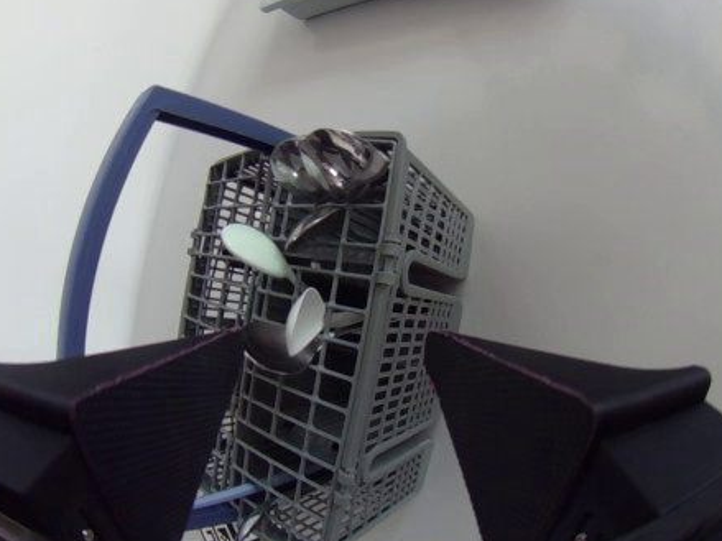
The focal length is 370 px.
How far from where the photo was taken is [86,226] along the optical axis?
10.9 centimetres

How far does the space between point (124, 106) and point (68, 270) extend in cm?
51.6

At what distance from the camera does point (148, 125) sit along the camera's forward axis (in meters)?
0.122

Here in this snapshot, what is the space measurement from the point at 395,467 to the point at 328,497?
6.0cm

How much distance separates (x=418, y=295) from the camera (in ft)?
0.611

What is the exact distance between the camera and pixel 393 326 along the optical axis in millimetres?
175

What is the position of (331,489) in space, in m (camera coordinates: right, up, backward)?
(-0.011, -0.098, -0.146)

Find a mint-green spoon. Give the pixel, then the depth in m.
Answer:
(250,245), 0.140 m

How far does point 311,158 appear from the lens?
0.492ft

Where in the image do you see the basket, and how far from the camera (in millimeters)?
(398, 239), 150 millimeters

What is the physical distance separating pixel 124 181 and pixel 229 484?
0.562ft

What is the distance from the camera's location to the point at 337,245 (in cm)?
16.3

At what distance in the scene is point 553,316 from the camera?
0.705ft

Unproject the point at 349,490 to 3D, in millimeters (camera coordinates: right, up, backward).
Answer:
(-3, -98, -145)

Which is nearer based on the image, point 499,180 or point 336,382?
point 336,382

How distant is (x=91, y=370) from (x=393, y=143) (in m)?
0.142

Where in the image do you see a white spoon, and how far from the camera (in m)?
(303,321), 0.145 m

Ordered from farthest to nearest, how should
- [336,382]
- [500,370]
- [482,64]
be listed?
[482,64], [336,382], [500,370]

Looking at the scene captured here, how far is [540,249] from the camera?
226 millimetres

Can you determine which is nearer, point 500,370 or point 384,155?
point 500,370
